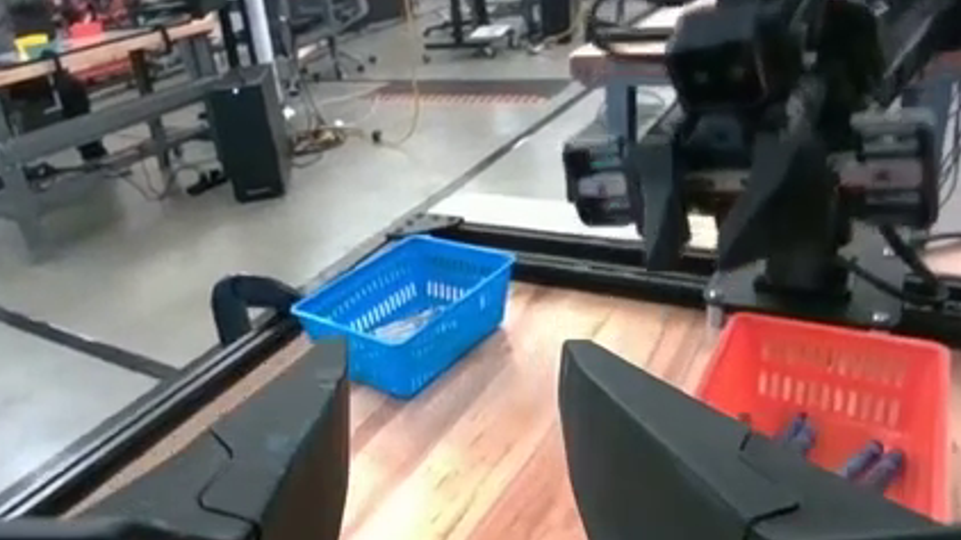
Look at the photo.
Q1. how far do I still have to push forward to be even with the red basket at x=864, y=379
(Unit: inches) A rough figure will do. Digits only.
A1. 11

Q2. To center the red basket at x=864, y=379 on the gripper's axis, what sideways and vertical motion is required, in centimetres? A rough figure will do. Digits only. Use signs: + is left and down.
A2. (-27, 16)

